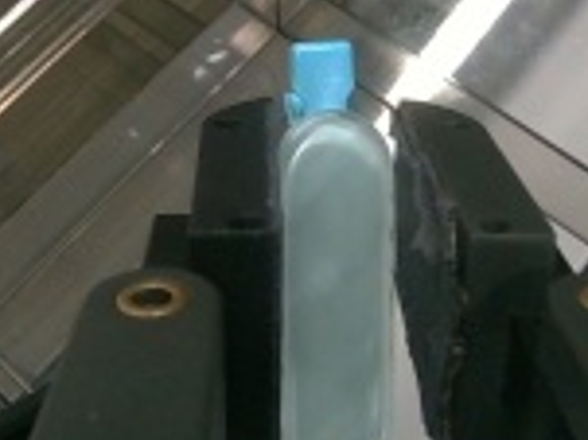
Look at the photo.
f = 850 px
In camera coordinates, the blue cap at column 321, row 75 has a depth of 9.4cm.
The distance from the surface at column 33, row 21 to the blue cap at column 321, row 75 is 4.4cm.
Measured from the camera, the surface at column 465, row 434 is 8.9cm away.
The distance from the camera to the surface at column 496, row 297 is 8.4cm.
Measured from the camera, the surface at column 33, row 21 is 11.2cm away.
